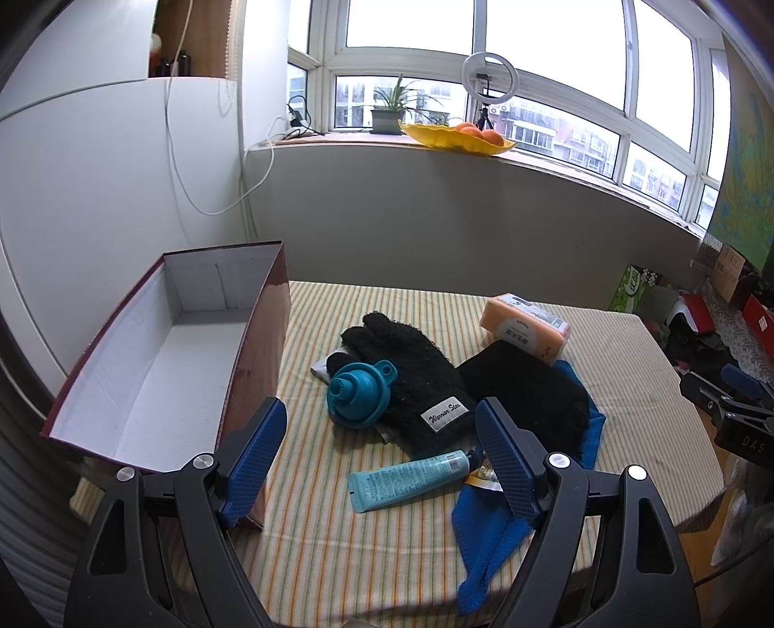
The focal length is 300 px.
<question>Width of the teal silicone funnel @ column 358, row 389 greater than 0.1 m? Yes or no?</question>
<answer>no</answer>
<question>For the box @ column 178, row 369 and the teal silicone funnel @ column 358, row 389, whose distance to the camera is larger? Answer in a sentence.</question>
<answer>The box is the more distant one.</answer>
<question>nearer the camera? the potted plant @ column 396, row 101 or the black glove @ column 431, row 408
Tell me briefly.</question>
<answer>The black glove, I think.</answer>
